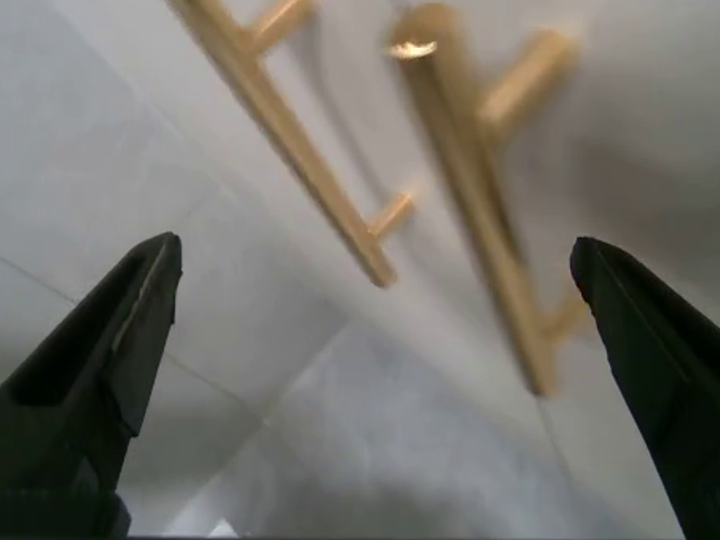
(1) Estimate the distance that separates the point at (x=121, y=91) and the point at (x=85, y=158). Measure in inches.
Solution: about 2.9 in
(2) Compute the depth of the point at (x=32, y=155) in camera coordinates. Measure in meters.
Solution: about 0.456 m
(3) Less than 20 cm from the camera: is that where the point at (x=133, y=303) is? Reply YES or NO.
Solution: YES
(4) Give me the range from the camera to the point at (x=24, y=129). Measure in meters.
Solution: about 0.440 m
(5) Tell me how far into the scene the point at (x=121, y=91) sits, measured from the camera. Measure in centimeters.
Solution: about 48.3 cm
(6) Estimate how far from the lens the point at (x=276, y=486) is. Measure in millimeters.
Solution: about 825 mm
